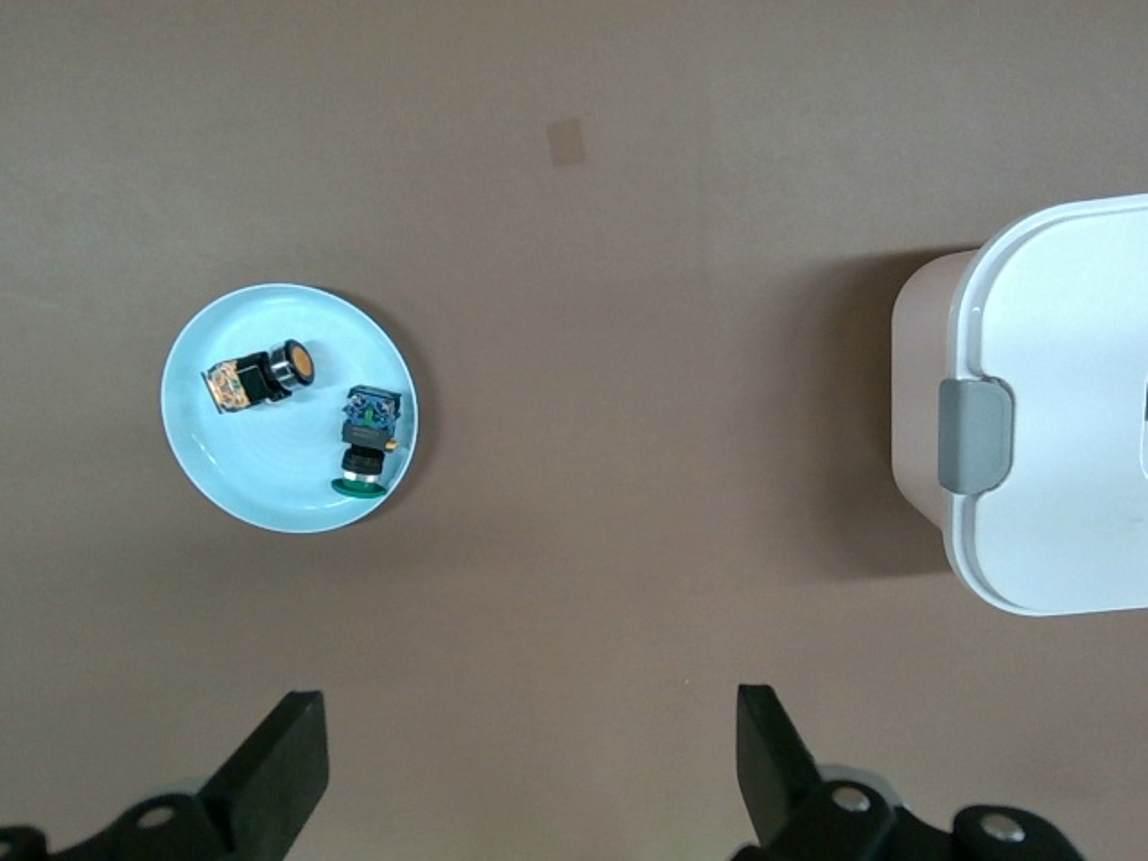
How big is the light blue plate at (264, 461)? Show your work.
Real span ≈ 18.5 cm
Edge pixels: (162, 408), (417, 408)
Span in pixels = 417 - 162 = 255 px
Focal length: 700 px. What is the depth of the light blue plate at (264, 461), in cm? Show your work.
Depth = focal length × real span / span in pixels = 700 × 18.5 / 255 = 50.8 cm
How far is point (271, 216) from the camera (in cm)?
49.2
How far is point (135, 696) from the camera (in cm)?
57.1
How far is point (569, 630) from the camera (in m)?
0.565
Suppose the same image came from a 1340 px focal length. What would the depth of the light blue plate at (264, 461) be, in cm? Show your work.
Depth = focal length × real span / span in pixels = 1340 × 18.5 / 255 = 97.2 cm
